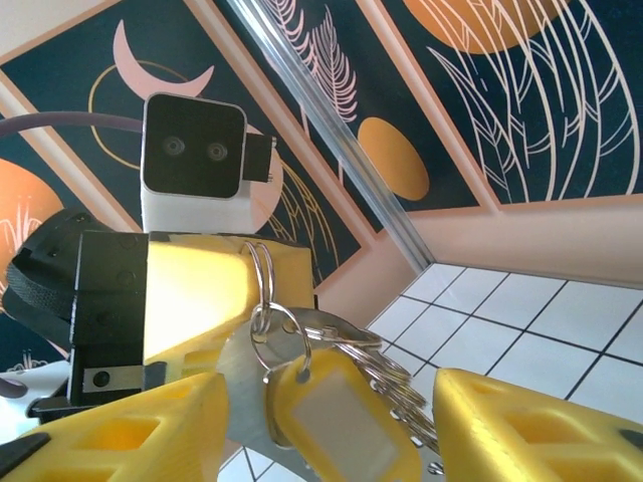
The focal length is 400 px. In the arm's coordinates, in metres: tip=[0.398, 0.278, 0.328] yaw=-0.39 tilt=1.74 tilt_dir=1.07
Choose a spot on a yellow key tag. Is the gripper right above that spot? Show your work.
Yellow key tag: pixel (337, 412)
Spot straight below the gripper: (330, 391)
Offset right in the image ≈ 0.000 m
Offset up in the image ≈ -0.003 m
Image right, in the arm's axes = (cos(yaw), sin(yaw)) = (cos(-0.39), sin(-0.39)) = (0.925, -0.380)
Image up, in the arm's axes = (-sin(yaw), cos(yaw)) = (0.380, 0.925)
Move = offset right * image right + offset up * image up = 0.000 * (0.925, -0.380) + (-0.003) * (0.380, 0.925) = (-0.001, -0.003) m
Target = tip + move = (0.398, 0.278) + (-0.001, -0.003) = (0.397, 0.275) m
Length of the move = sqrt((-0.001)^2 + (-0.003)^2) = 0.003 m
Lined up (within 0.02 m)? 0.003 < 0.02, so yes
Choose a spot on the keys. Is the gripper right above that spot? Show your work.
Keys: pixel (377, 363)
Spot straight below the gripper: (330, 391)
Offset right in the image ≈ 0.013 m
Offset up in the image ≈ 0.005 m
Image right, in the arm's axes = (cos(yaw), sin(yaw)) = (cos(-0.39), sin(-0.39)) = (0.925, -0.380)
Image up, in the arm's axes = (-sin(yaw), cos(yaw)) = (0.380, 0.925)
Move = offset right * image right + offset up * image up = 0.013 * (0.925, -0.380) + 0.005 * (0.380, 0.925) = (0.014, 0.000) m
Target = tip + move = (0.398, 0.278) + (0.014, 0.000) = (0.412, 0.278) m
Length of the move = sqrt(0.014^2 + 0.000^2) = 0.014 m
Lined up (within 0.02 m)? 0.014 < 0.02, so yes
